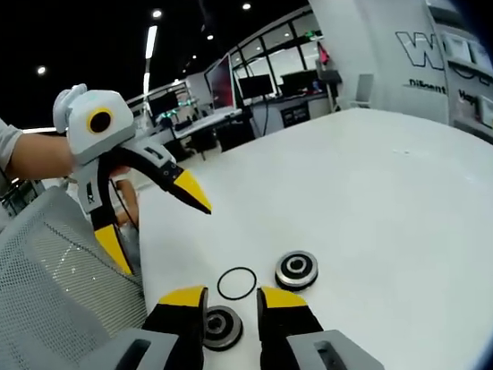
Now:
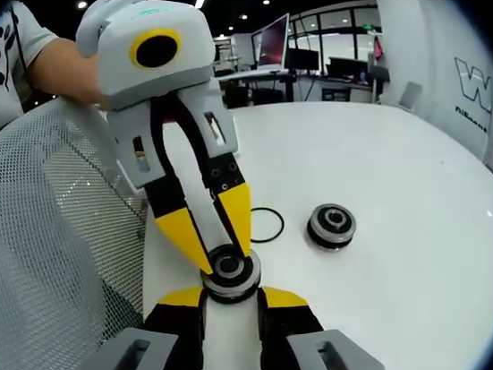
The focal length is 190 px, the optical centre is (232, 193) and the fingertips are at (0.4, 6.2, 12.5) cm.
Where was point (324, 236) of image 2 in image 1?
[290, 283]
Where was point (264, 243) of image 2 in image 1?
[240, 299]
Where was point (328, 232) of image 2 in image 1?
[293, 279]
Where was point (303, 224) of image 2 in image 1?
[272, 275]
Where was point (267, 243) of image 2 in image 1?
[243, 298]
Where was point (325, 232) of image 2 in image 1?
[290, 280]
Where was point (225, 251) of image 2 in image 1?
[208, 314]
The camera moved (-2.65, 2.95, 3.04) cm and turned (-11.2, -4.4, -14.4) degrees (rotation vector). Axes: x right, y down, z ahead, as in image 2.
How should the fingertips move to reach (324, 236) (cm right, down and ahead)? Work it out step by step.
In image 1: (290, 283)
Lens distortion: too large to triangulate
Depth ≈ 13.2 cm
Right of the camera ≈ 7.1 cm
Down from the camera ≈ 3.3 cm
Offset = (right, down, depth) − fingertips = (7.1, 3.3, 13.2) − (0.4, 6.2, 12.5) = (6.7, -2.9, 0.7) cm
Between the fingers? no
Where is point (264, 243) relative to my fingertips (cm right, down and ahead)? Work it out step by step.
In image 1: (240, 299)
Lens distortion: too large to triangulate
Depth ≈ 15.5 cm
Right of the camera ≈ 2.7 cm
Down from the camera ≈ 4.2 cm
Offset = (right, down, depth) − fingertips = (2.7, 4.2, 15.5) − (0.4, 6.2, 12.5) = (2.3, -2.0, 3.0) cm
Between the fingers? no
